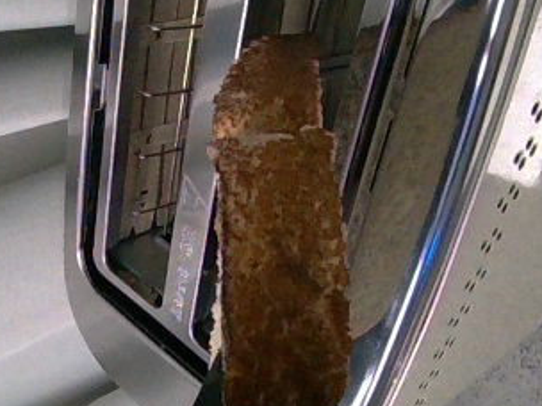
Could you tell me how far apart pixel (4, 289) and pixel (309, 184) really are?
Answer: 28.4 cm
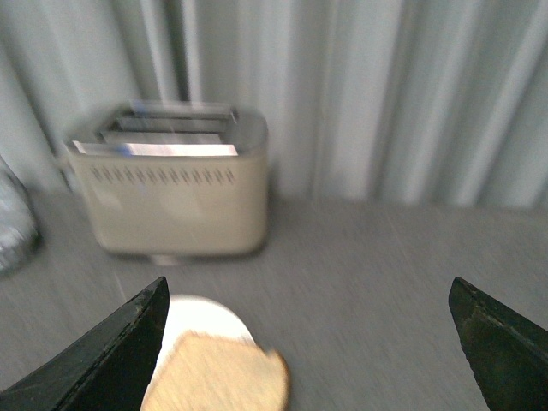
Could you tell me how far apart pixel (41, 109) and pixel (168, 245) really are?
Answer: 35.9 cm
